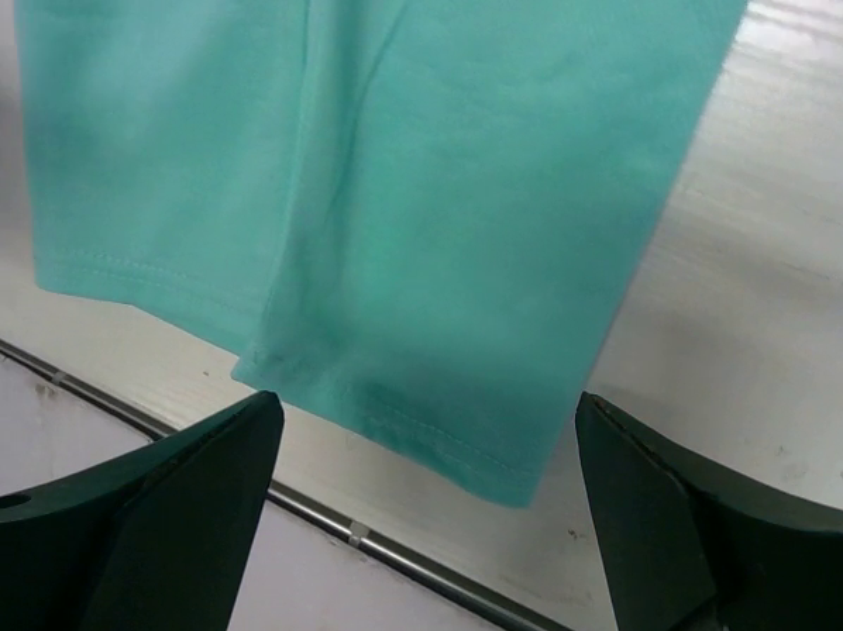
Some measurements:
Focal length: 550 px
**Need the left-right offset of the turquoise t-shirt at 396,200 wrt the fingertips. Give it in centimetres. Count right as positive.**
-1

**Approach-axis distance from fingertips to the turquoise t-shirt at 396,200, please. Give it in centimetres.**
6

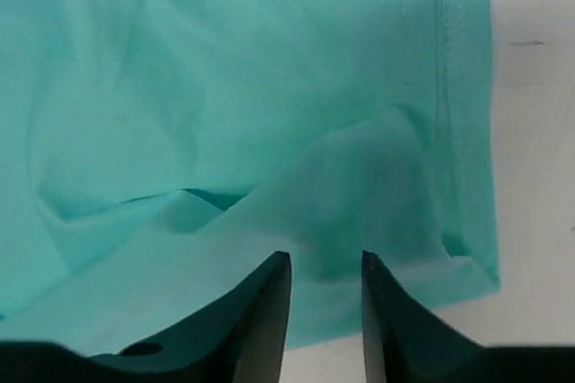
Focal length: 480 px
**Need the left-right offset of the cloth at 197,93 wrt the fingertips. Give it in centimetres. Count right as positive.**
-5

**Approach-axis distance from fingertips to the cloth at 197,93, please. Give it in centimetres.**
6

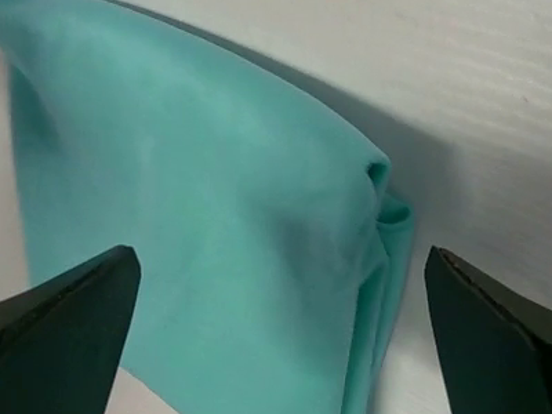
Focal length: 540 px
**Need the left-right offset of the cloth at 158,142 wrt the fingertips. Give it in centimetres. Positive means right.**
-6

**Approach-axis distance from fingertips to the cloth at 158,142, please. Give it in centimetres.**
8

